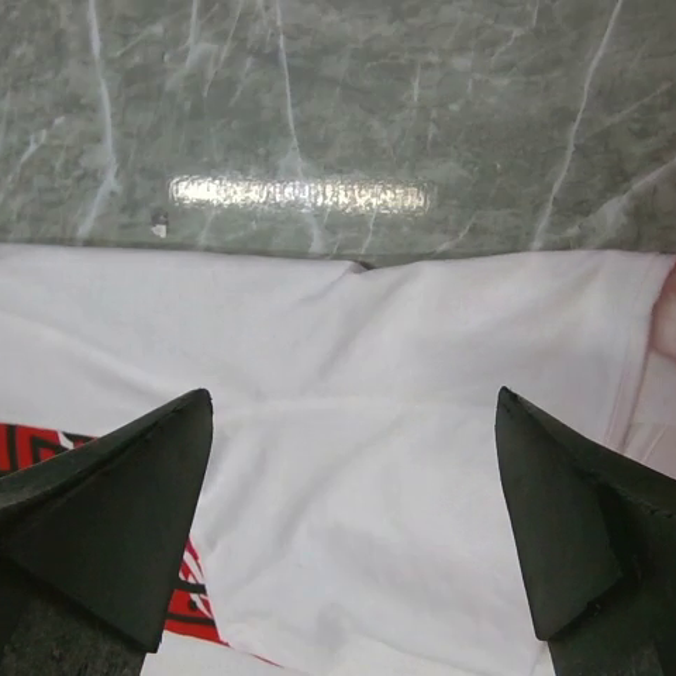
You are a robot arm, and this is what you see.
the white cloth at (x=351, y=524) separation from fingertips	18 cm
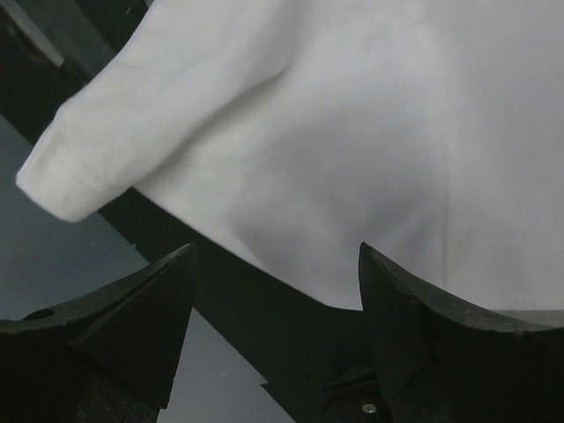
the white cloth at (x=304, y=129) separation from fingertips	6 cm
